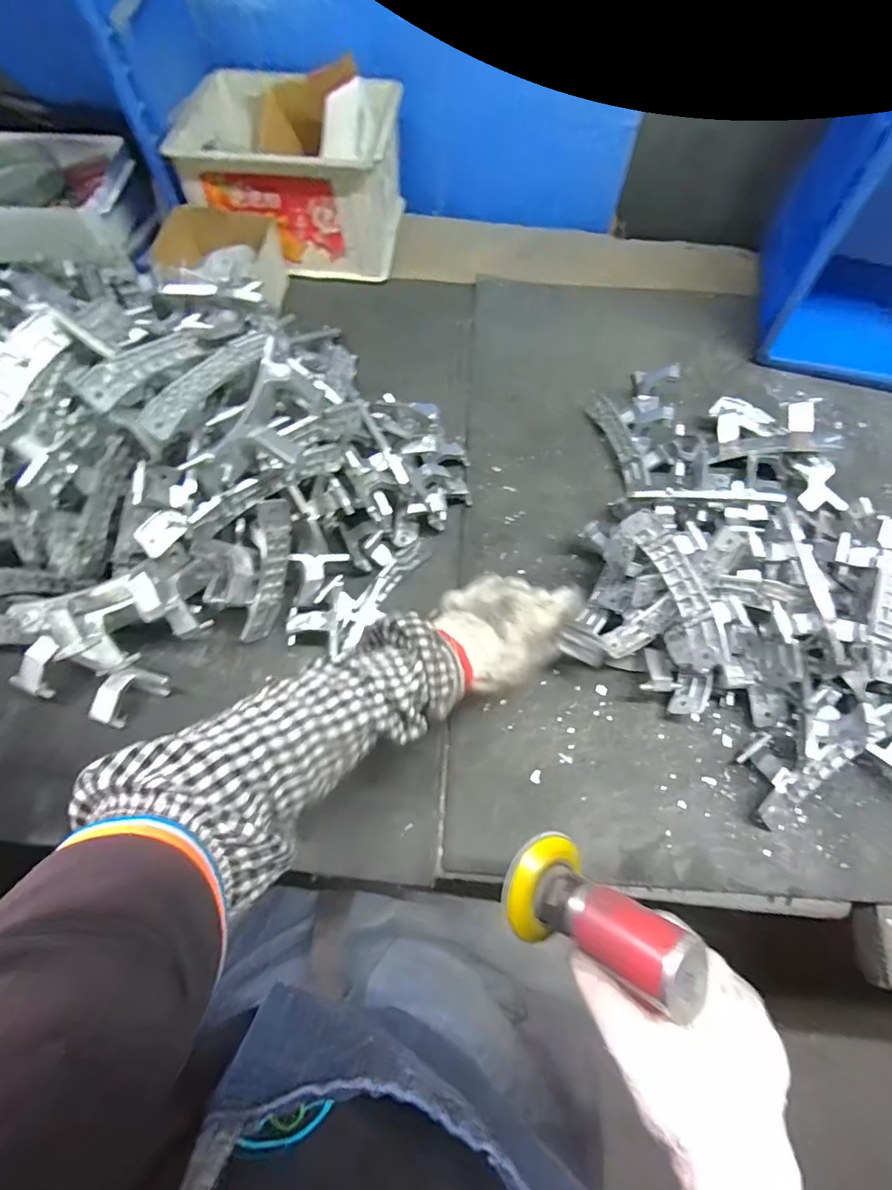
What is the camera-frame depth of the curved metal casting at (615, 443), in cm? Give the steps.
Edges: (594, 399), (642, 489)
Physical size across the view ≈ 12.7 cm
Size in the image = sqrt((642 - 594)^2 + (489 - 399)^2) = 102 px
Focal length ≈ 500 px
Distance = focal length * physical size / size in the image = 500 * 12.7 / 102 = 62.3 cm
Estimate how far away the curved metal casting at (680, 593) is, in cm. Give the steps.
Edges: (723, 527), (703, 675)
Physical size across the view ≈ 14.0 cm
Size in the image = sqrt((723 - 703)^2 + (675 - 527)^2) = 149 px
Distance = focal length * physical size / size in the image = 500 * 14.0 / 149 = 47.0 cm
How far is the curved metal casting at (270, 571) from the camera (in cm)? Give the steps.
Edges: (274, 498), (261, 640)
Physical size across the view ≈ 13.8 cm
Size in the image = sqrt((274 - 261)^2 + (640 - 498)^2) = 143 px
Distance = focal length * physical size / size in the image = 500 * 13.8 / 143 = 48.3 cm
